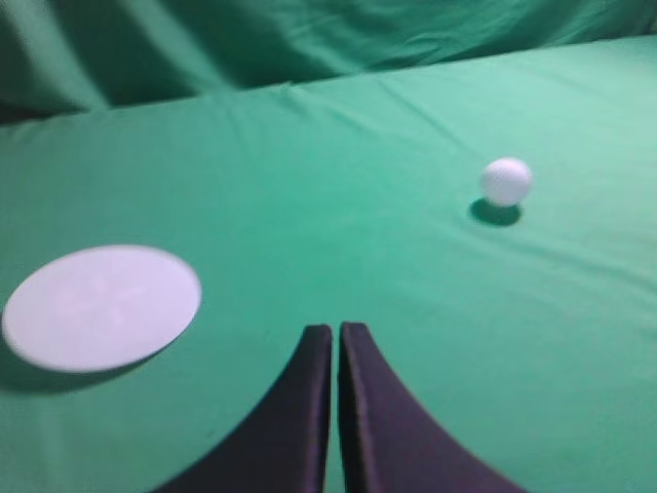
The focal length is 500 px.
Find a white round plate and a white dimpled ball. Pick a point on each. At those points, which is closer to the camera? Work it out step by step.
White round plate: at (101, 307), depth ≈ 33.0 cm
White dimpled ball: at (507, 179), depth ≈ 40.1 cm
Depths: 33.0 < 40.1
Closer: white round plate
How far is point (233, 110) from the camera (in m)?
0.64
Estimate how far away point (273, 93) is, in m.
0.68
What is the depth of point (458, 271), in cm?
36.0
